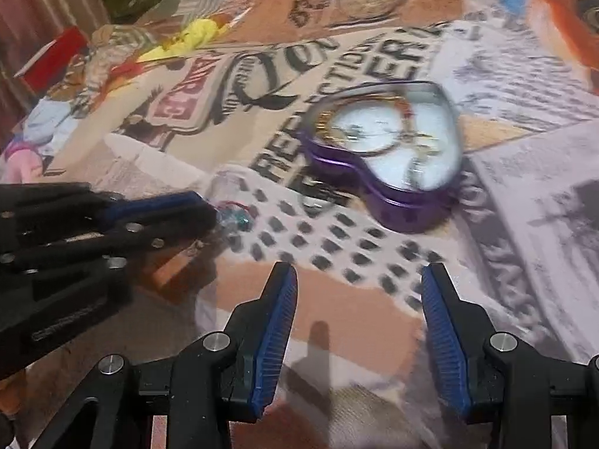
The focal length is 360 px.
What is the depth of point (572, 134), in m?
0.236
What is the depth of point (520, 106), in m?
0.259
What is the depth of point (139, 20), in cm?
99.8
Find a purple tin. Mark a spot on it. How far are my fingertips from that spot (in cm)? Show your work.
Where the fingertips would meet: at (357, 284), depth ≈ 12.9 cm
Purple tin: at (390, 142), depth ≈ 22.0 cm
Forward = object depth − fingertip depth = 22.0 − 12.9 = 9.1 cm
Right of the fingertips ≈ 2.1 cm
Down from the fingertips ≈ -6.2 cm
Distance = √(forward² + right² + down²) = √(9.1² + 2.1² + (-6.2)²) = 11.2 cm
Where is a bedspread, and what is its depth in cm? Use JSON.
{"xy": [588, 232], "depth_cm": 18.1}
